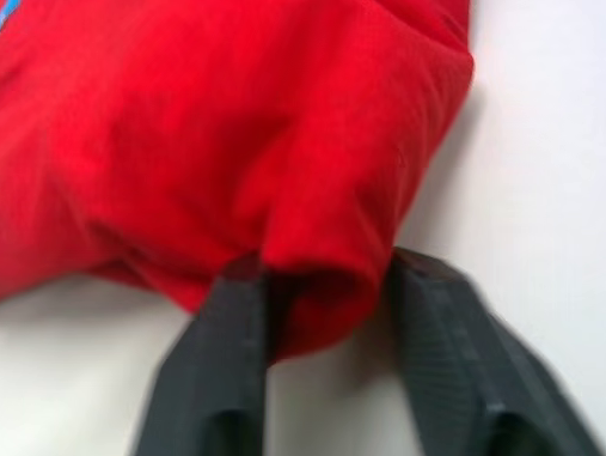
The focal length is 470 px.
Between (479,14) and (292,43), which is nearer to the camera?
(292,43)

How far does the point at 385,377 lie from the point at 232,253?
0.038 meters

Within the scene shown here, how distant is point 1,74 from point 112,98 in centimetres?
10.3

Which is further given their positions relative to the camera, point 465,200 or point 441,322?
point 465,200

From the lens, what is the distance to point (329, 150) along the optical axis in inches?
3.08

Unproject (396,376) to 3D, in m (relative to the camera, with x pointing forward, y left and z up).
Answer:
(0.091, -0.018, -0.028)

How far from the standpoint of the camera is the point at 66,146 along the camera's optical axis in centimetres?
8.4

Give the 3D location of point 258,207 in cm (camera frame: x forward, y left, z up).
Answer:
(8.9, 0.8, 0.4)

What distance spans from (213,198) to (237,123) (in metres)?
0.014

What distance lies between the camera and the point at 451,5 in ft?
0.394

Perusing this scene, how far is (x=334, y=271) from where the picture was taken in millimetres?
76

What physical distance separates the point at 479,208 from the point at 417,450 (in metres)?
0.053

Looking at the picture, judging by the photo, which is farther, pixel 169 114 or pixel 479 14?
pixel 479 14

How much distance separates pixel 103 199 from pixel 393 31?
6.1cm

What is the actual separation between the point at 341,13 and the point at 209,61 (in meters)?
0.026

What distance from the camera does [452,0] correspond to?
120 millimetres

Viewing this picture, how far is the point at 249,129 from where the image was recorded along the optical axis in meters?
0.087

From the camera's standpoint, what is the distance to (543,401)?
62 millimetres

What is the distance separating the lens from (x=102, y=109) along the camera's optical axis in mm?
85

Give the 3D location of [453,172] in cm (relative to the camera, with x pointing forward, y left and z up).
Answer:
(11.2, -3.5, 1.3)

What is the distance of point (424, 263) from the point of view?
0.079 m
